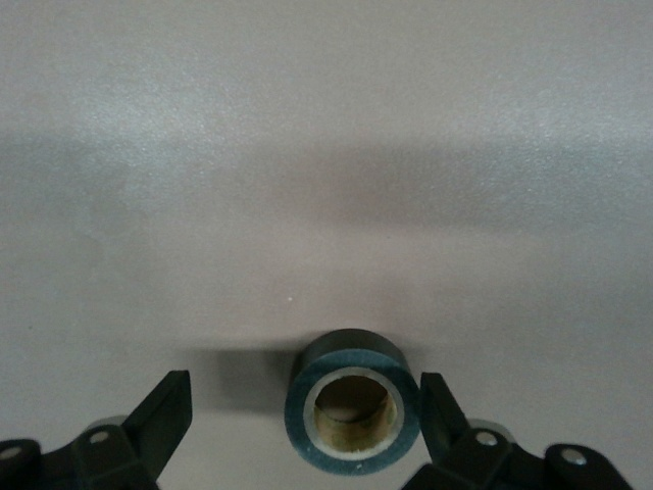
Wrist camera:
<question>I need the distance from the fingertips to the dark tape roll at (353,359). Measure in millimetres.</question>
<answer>approx. 37 millimeters</answer>
